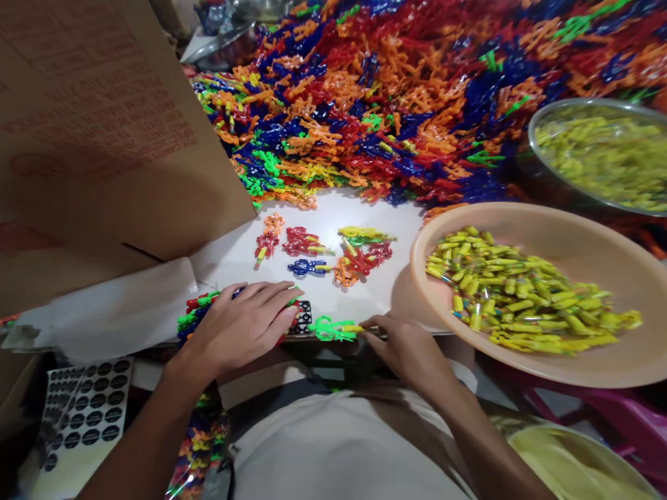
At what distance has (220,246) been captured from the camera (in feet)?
1.571

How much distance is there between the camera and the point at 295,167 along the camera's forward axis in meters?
0.522

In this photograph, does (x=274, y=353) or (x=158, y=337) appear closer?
(x=158, y=337)

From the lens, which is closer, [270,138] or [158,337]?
[158,337]

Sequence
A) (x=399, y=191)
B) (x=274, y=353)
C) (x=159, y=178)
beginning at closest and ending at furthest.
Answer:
(x=159, y=178), (x=274, y=353), (x=399, y=191)

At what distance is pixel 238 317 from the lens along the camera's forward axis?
255 millimetres

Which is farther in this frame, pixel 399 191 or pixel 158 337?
pixel 399 191

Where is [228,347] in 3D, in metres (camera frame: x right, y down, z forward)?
(-0.120, 0.148, 0.233)

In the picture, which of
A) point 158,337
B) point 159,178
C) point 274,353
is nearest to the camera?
point 159,178

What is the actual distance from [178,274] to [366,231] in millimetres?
421

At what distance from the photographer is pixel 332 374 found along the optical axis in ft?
2.834

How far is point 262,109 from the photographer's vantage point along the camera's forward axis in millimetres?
609

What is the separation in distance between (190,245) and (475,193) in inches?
25.20

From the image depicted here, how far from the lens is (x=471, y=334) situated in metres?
0.335

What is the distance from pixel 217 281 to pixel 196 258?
0.308 feet

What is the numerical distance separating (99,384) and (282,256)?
59.8 centimetres

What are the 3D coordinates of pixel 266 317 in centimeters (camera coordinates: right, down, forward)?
(-8.5, 11.4, 26.6)

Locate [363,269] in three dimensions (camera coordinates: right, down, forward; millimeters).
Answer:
(56, 53, 445)

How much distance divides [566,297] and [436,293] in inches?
6.98

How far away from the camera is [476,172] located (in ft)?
1.813

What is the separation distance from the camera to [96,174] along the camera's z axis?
0.235m

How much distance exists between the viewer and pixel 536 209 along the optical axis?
1.444ft

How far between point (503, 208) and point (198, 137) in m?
0.525
